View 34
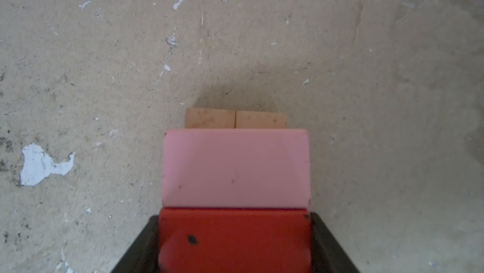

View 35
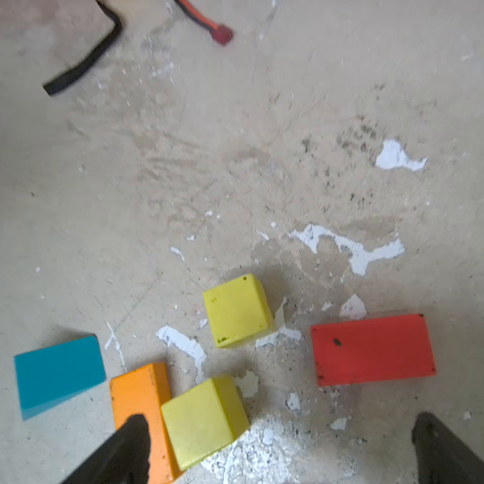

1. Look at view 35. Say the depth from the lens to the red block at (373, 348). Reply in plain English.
That's 160 millimeters.
